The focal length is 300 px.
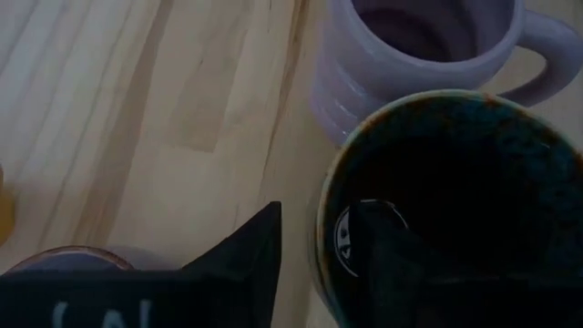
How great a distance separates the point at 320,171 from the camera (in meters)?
0.254

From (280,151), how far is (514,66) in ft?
0.681

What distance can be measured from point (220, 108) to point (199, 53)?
0.061 metres

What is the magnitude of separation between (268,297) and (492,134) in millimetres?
106

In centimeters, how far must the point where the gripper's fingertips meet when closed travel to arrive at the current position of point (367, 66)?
6.7

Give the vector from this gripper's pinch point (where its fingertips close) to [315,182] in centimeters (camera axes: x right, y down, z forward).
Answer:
(0.9, -0.6, 14.2)

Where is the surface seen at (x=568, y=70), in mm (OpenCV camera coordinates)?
(141, -50, 150)

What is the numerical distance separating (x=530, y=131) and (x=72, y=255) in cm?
20.0

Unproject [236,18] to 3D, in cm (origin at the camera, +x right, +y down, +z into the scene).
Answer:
(-5.6, -14.6, 28.9)

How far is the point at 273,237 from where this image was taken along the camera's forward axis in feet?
0.273

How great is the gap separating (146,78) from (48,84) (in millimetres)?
86

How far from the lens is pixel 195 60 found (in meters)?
0.275

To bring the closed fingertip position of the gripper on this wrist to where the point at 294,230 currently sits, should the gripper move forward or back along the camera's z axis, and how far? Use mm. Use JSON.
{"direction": "forward", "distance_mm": 132}

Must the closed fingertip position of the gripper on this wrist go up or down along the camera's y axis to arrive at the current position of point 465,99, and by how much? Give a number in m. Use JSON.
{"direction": "up", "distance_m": 0.043}

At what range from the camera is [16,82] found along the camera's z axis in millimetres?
261

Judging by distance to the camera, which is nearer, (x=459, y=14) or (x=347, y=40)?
(x=347, y=40)

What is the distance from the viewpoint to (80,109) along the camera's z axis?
0.846 ft

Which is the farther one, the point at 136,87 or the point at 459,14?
the point at 136,87

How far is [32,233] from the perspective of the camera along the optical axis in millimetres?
231

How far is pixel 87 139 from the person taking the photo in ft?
0.826

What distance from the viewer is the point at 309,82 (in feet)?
0.903

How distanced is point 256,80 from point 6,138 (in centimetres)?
21.8

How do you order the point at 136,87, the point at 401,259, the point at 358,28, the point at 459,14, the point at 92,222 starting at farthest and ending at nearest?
the point at 136,87 → the point at 92,222 → the point at 459,14 → the point at 358,28 → the point at 401,259

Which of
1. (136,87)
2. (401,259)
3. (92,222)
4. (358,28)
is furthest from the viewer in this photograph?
(136,87)

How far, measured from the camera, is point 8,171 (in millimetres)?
242

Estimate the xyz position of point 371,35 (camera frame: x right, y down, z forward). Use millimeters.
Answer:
(30, -52, 115)

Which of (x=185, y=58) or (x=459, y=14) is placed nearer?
(x=459, y=14)
